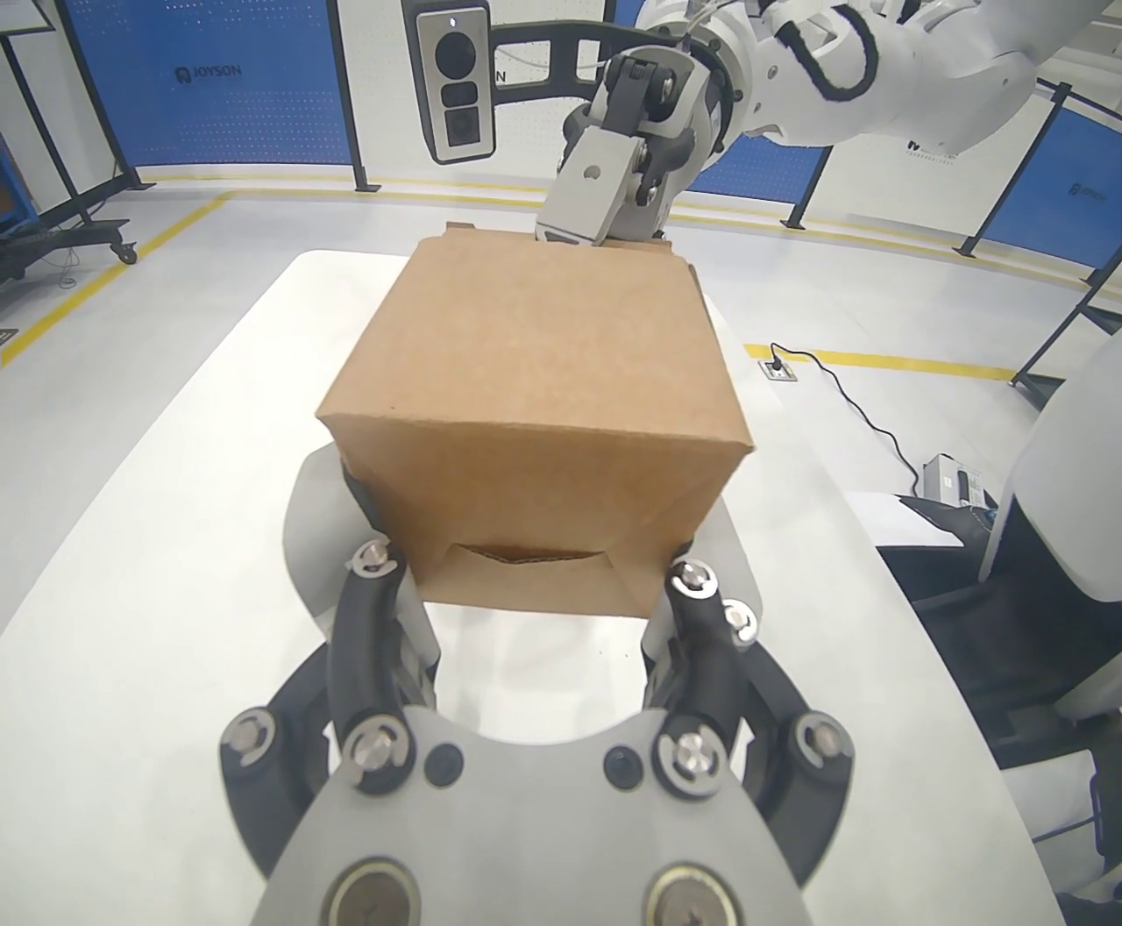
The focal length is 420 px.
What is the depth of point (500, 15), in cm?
200.4
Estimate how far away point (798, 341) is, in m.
1.77
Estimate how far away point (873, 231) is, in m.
2.81
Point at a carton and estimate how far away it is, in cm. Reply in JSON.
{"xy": [534, 352], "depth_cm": 8.9}
